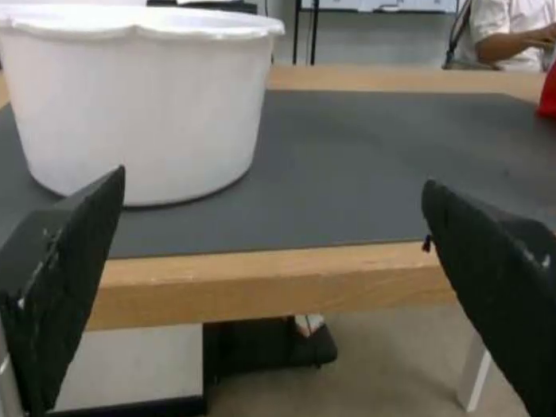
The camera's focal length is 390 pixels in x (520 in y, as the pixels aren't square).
Q1. Find a bowl. Give the pixel, then the depth in inches.
A1. (134, 102), 8.9 inches

Q2. Give me the range from the camera to point (222, 391).
A2. Depth: 46.3 inches.

